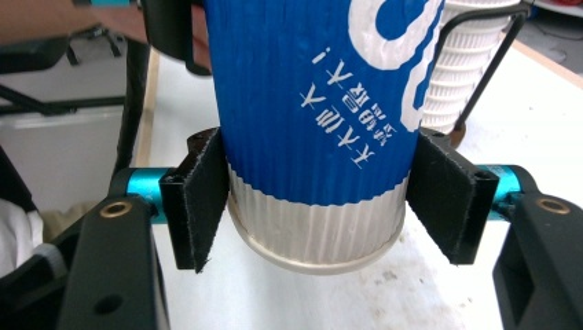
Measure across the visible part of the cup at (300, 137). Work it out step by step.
Real size ~ 5.7 cm
Opposite edges: (223, 137), (415, 137)
Size in the image = 415 - 223 = 192 px
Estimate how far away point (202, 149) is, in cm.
9.1
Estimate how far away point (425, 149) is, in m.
0.098
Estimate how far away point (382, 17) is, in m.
0.063
